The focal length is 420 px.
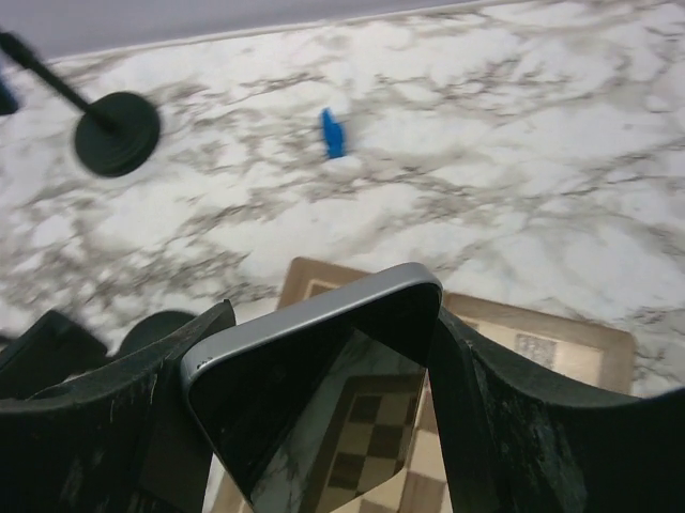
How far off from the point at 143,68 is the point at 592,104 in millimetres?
524

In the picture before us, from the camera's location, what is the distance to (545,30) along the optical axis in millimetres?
441

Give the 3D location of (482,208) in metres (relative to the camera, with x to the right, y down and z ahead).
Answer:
(0.129, -0.047, 0.396)

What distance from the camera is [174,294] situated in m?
0.43

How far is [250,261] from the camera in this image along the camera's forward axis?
1.392 ft

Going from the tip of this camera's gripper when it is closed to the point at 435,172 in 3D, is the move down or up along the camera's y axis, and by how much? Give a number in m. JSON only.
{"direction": "up", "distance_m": 0.105}

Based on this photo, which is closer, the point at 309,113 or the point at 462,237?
the point at 462,237

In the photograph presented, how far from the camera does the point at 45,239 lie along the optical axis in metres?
0.48

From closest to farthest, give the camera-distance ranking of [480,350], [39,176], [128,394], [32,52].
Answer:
[128,394] < [480,350] < [32,52] < [39,176]

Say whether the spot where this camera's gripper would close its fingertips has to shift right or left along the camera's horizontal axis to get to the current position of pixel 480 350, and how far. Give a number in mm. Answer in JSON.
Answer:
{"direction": "right", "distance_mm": 38}

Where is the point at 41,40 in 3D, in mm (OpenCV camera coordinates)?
(-404, -291, 552)

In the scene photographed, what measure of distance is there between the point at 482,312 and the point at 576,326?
0.236 ft

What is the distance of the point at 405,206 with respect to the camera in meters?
0.41

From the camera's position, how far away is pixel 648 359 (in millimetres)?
334

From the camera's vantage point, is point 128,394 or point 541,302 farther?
point 541,302

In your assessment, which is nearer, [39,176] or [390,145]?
[390,145]

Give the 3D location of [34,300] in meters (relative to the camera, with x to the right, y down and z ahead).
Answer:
(-0.342, 0.046, 0.458)

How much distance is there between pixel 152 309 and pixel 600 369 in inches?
16.11

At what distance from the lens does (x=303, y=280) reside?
0.38 meters

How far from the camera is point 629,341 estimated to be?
318mm

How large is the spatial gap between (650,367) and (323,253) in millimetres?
292

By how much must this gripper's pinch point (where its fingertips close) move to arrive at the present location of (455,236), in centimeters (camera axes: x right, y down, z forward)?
(10.9, -4.0, 24.4)

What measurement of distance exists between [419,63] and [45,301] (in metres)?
0.49

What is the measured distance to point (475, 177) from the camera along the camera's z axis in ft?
1.33

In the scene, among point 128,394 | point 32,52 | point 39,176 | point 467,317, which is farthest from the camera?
point 39,176

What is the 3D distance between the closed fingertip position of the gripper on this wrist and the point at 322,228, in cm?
27.7

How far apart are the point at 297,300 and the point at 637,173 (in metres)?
0.33
